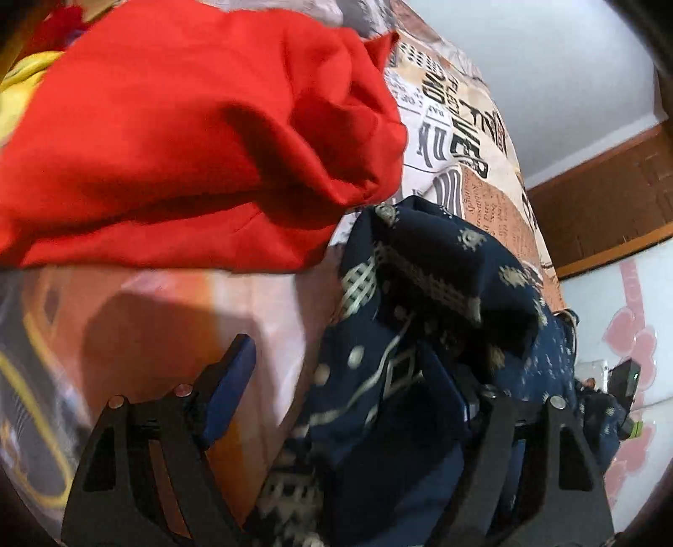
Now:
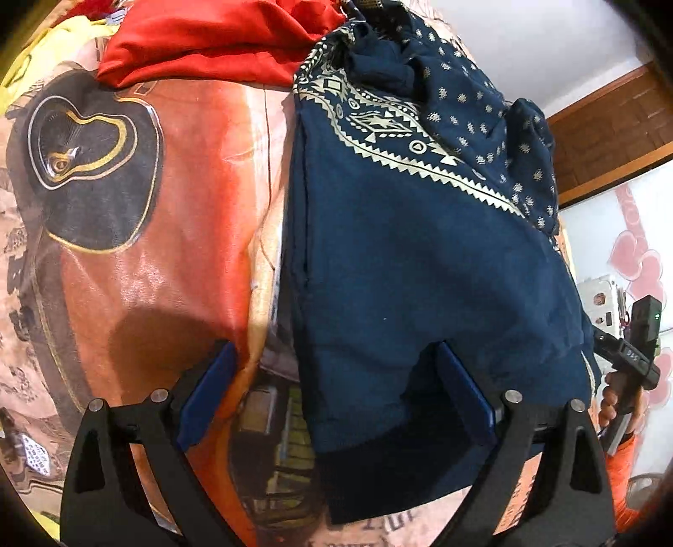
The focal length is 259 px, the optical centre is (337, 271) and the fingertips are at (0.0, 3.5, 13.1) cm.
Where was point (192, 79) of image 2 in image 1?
[122, 271]
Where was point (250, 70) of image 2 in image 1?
[218, 250]
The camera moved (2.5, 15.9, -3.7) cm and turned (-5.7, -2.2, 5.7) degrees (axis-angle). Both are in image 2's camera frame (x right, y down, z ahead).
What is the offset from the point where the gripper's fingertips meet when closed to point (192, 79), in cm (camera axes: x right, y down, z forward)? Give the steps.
Match in image 1: (122, 271)
Lens distortion: too large to triangulate
Depth ≈ 13.8 cm
Right of the camera ≈ -11.5 cm
Down from the camera ≈ -15.2 cm
From the fingertips = (right, down, depth) - fingertips = (-11.5, -15.2, 13.8) - (0.0, 3.5, 13.1) = (-11.5, -18.7, 0.7) cm
Is that point where the fingertips would close? no
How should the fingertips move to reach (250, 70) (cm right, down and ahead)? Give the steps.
Match in image 1: (218, 250)
Lens distortion: too large to triangulate
Depth ≈ 15.9 cm
Right of the camera ≈ -7.3 cm
Down from the camera ≈ -16.8 cm
From the fingertips = (right, down, depth) - fingertips = (-7.3, -16.8, 15.9) - (0.0, 3.5, 13.1) = (-7.3, -20.3, 2.8) cm
Is that point where the fingertips would close? no
